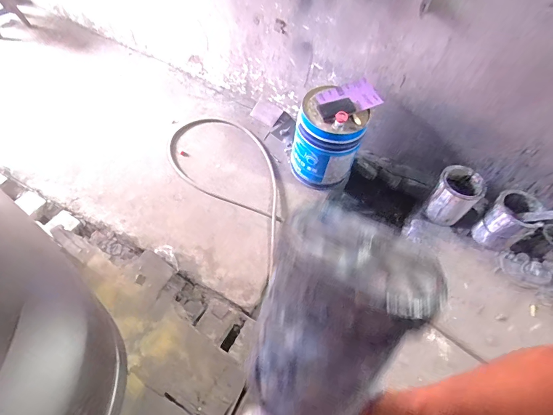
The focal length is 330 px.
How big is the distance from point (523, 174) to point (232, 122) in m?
1.304

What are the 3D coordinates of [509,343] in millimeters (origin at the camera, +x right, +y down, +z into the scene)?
(819, 478, 1167)

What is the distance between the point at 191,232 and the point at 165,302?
30.1cm

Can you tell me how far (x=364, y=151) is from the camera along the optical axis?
64.35 inches

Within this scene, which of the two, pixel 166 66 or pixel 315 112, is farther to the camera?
pixel 166 66

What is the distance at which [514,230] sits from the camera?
1.239 m

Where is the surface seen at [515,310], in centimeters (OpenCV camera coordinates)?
(89.0, 38.3, 123.5)

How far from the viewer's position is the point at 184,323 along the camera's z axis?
111.7 cm

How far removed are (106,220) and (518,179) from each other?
5.514 ft

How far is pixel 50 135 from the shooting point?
1.699 metres

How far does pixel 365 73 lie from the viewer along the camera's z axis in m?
1.381

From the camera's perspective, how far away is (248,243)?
1.325 m

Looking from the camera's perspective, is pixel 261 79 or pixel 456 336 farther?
pixel 261 79

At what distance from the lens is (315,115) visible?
122.1 centimetres

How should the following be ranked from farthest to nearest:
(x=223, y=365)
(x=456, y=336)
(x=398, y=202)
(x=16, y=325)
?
(x=398, y=202)
(x=456, y=336)
(x=223, y=365)
(x=16, y=325)

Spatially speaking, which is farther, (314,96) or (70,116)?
(70,116)

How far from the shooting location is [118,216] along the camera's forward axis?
4.473ft

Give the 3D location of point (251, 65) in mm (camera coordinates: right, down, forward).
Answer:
(-125, -709, 1649)

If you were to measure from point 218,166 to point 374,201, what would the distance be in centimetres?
81.4

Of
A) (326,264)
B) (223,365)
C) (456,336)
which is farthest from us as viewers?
(456,336)

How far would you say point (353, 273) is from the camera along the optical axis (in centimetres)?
16.4

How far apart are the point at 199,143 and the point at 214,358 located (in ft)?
3.238

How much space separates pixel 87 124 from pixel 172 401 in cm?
142.2
